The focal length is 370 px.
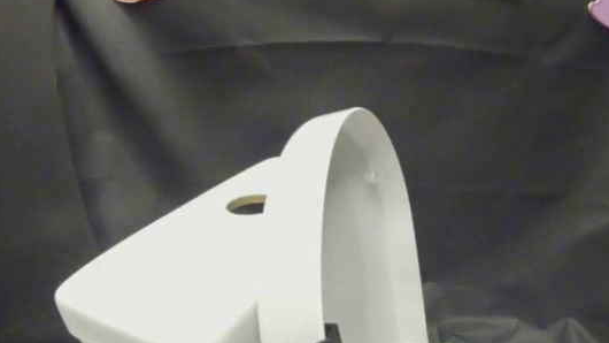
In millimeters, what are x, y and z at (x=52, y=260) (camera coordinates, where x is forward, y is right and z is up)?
(794, -680, -236)

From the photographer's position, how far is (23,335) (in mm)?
671

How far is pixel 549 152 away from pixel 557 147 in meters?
0.027

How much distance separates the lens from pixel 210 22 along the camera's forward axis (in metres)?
0.844

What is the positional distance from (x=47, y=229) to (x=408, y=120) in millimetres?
969

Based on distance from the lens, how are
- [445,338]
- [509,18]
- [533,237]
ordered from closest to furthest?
[509,18], [533,237], [445,338]

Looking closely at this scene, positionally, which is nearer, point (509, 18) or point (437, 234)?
point (509, 18)

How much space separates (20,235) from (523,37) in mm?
1317

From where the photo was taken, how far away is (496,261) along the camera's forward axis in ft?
3.038

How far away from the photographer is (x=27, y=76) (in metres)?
0.716

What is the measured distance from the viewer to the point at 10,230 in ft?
2.270

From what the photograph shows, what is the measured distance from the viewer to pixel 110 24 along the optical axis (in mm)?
840

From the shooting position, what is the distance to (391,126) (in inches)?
34.29

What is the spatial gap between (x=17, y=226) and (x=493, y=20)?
1255 mm

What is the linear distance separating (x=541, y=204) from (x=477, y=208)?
7.29 inches

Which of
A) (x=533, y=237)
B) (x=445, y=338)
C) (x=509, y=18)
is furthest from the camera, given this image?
(x=445, y=338)

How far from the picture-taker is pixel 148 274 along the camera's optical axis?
183 millimetres

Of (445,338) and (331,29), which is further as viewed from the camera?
(445,338)

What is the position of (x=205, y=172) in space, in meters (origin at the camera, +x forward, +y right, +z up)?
(0.992, -0.271, 0.004)

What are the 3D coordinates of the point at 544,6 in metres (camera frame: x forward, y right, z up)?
(0.632, 0.530, 0.471)

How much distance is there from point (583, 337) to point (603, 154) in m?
0.650

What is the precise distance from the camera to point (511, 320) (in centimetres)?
92.5
